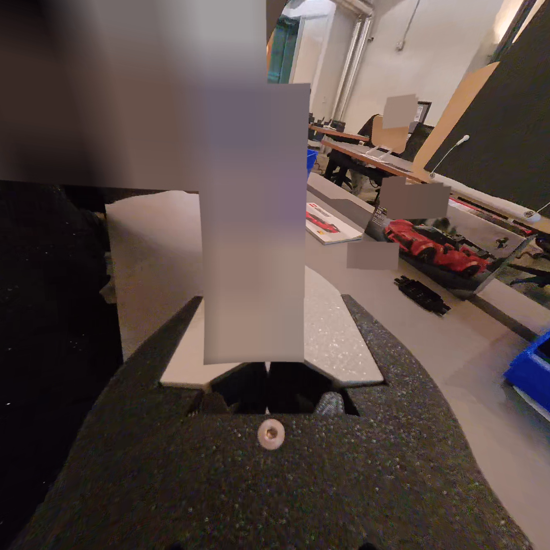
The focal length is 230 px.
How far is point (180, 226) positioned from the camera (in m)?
0.429

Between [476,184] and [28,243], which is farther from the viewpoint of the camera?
[476,184]

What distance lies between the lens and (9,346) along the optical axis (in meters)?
0.164

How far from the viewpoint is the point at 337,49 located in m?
4.929

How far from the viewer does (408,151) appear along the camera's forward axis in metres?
2.661

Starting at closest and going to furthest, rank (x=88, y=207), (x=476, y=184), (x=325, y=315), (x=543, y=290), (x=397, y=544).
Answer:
(x=397, y=544)
(x=325, y=315)
(x=88, y=207)
(x=476, y=184)
(x=543, y=290)

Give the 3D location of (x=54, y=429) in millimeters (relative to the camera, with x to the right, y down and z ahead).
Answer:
(-164, 116, 172)

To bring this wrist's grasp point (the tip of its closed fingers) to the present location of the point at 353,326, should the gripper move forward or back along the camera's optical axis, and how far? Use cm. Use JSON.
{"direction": "back", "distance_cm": 6.3}

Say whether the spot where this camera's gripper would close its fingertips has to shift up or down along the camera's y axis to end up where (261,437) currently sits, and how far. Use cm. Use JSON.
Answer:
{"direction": "down", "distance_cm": 4.5}

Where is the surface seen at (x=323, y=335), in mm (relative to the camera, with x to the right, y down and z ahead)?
(16, 20, 78)

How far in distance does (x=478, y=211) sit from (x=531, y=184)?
119 millimetres

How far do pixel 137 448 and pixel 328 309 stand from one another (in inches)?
2.63

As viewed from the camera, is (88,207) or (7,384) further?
(88,207)

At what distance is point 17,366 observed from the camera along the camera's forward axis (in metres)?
0.166

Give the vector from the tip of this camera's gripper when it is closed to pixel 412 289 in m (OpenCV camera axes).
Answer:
(0.247, 0.036, 0.269)

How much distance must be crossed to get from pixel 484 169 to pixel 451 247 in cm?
18.4

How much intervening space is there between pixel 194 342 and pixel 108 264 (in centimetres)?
31.5

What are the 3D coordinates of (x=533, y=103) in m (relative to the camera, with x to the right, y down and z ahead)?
(0.471, -0.312, 0.421)

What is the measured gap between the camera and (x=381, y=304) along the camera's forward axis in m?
0.376

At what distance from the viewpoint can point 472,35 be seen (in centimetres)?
346.0

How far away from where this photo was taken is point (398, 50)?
4.281 m

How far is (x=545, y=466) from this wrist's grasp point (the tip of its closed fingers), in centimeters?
34.4

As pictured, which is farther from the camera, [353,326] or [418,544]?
[353,326]

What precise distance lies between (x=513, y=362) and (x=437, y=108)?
17.529 ft

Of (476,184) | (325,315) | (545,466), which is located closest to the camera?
(325,315)

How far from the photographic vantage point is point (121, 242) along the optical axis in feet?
1.173

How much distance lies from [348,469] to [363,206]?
0.814 m
